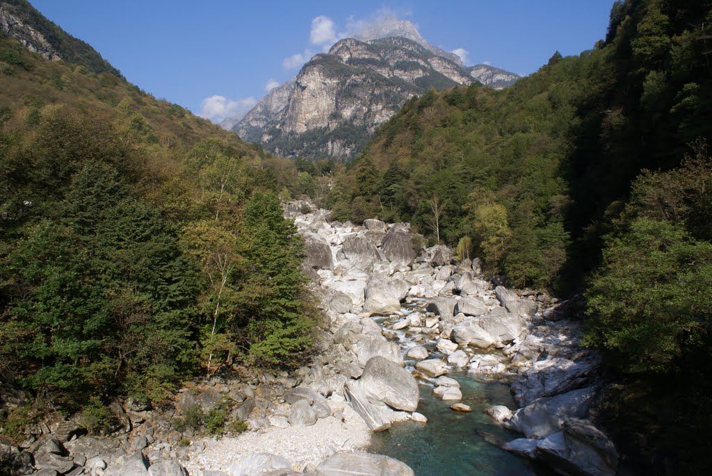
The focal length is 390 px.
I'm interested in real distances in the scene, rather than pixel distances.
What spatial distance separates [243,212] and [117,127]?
13219mm

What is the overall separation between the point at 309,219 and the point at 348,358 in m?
49.7

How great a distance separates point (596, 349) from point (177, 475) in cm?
1934

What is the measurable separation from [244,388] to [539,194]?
39.2 metres

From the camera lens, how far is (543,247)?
36938 millimetres

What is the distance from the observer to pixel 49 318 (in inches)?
476

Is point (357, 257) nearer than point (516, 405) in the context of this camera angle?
No

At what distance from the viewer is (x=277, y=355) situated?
19.5m

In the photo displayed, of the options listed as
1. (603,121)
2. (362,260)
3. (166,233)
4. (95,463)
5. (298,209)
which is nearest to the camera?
(95,463)

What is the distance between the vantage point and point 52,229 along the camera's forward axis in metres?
12.9

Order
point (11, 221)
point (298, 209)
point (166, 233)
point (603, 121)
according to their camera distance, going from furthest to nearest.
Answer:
1. point (298, 209)
2. point (603, 121)
3. point (166, 233)
4. point (11, 221)

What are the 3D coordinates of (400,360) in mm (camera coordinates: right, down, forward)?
(2589, 7064, 22797)

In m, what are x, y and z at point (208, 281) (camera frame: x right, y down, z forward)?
(-6.80, 1.99, 18.19)

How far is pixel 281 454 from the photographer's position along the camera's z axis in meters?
13.9

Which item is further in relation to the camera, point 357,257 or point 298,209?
point 298,209

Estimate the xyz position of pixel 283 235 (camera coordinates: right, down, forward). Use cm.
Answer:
(-392, -11, 2133)

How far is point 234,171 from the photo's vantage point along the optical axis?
43625mm

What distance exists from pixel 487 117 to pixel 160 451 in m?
79.1

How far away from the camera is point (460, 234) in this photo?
49.3 m

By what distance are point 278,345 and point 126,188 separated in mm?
10693

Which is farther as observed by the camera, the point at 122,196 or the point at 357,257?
the point at 357,257

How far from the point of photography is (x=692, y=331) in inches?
521

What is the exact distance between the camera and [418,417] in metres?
17.3
